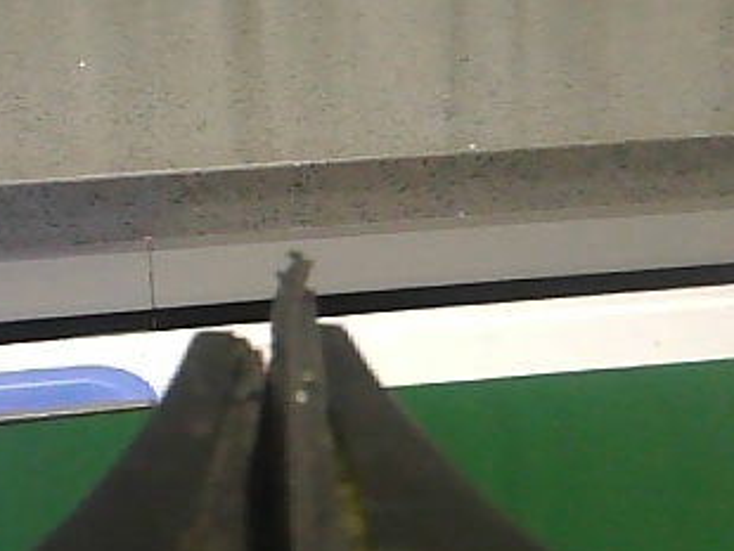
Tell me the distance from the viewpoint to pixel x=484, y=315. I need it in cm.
approximately 65.9 centimeters
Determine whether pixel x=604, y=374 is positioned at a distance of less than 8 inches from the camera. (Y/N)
N
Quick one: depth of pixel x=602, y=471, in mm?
approximately 434 millimeters
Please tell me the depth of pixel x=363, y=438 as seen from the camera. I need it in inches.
approximately 3.6 inches
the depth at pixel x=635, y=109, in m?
approximately 0.675 meters
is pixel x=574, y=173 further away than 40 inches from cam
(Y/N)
N
